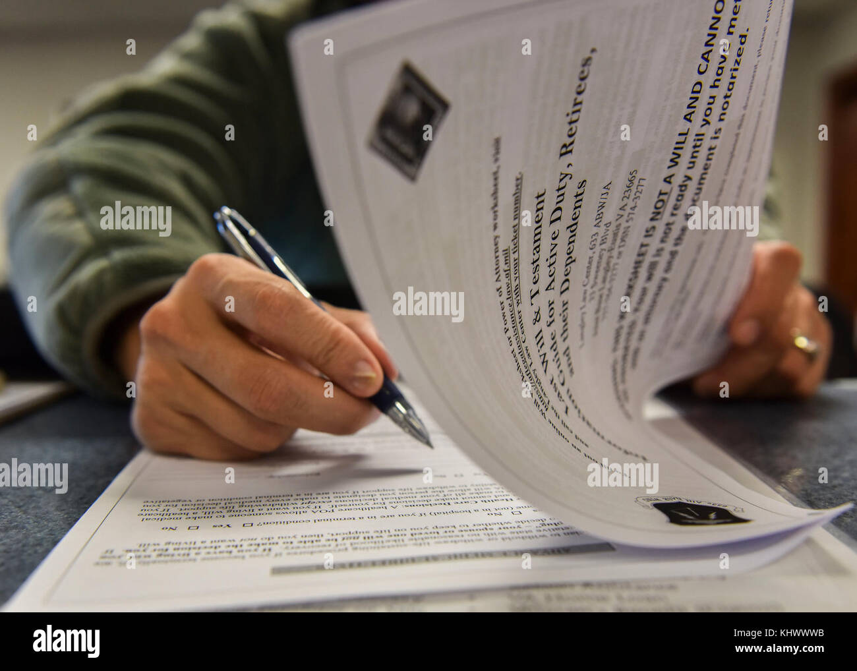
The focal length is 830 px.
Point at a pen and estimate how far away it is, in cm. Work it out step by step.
Location: (277, 267)
Endpoints: (219, 209), (432, 445)
Apparent size = √((432 − 219)² + (445 − 209)²) = 318 px
Actual size ≈ 11.5 cm
Distance = focal length × actual size ÷ apparent size = 830 × 11.5 ÷ 318 = 30.0 cm
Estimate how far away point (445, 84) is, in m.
0.199
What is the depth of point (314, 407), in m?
0.279
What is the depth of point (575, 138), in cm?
22.7
